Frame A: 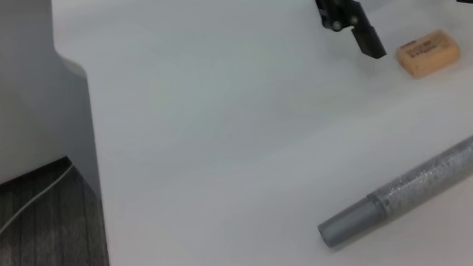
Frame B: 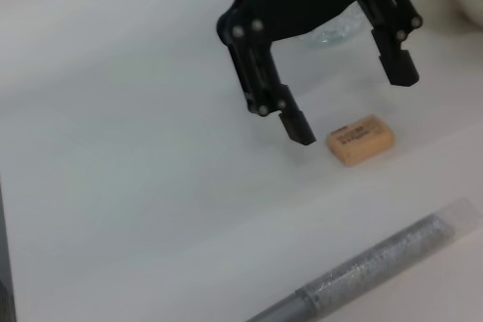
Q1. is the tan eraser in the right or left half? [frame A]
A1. right

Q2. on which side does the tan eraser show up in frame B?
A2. right

